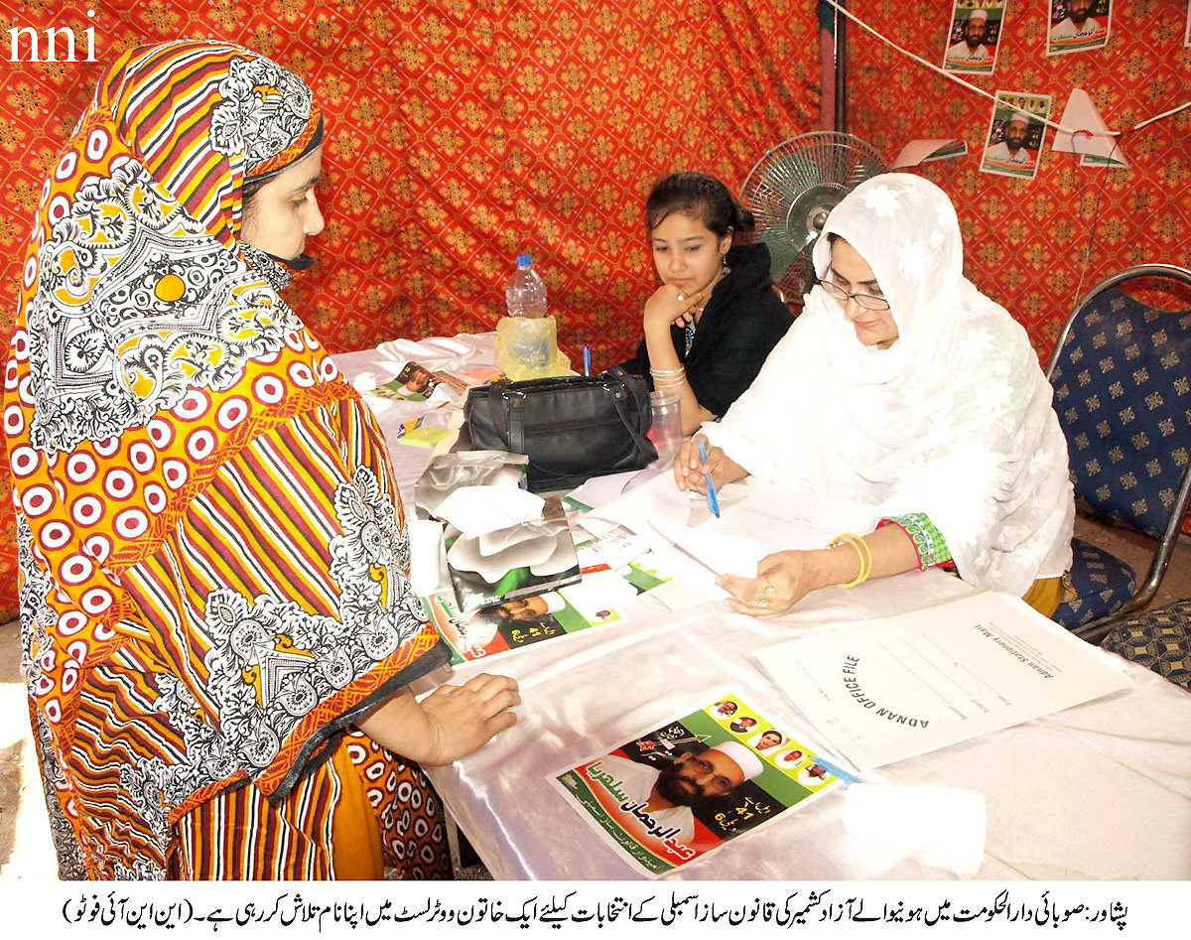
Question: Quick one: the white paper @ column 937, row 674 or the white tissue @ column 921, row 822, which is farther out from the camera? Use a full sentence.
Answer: Of the white tissue @ column 921, row 822 and the white paper @ column 937, row 674, the one sitting further away is the white paper.

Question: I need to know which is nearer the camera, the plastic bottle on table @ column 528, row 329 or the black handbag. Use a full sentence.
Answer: When the plastic bottle on table @ column 528, row 329 and the black handbag are compared by distance to the camera, the closer is the black handbag.

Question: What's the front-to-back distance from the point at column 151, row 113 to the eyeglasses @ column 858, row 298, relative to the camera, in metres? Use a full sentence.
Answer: Behind the point at column 151, row 113, at a greater camera distance, sits the eyeglasses @ column 858, row 298, by 0.52 meters.

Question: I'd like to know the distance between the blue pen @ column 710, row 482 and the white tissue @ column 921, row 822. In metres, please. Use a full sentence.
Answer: In the real scene, the blue pen @ column 710, row 482 and the white tissue @ column 921, row 822 are separated by 0.64 meters, point to point.

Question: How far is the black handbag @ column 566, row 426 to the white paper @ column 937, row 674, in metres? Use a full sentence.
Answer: The direct distance between the black handbag @ column 566, row 426 and the white paper @ column 937, row 674 works out to 0.71 meters.

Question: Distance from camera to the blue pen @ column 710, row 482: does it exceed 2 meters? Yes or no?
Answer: no

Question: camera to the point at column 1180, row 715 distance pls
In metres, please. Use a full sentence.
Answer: The depth of the point at column 1180, row 715 is 1.16 meters.

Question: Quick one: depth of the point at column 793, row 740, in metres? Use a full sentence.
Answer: The camera sees the point at column 793, row 740 at a depth of 1.17 meters.

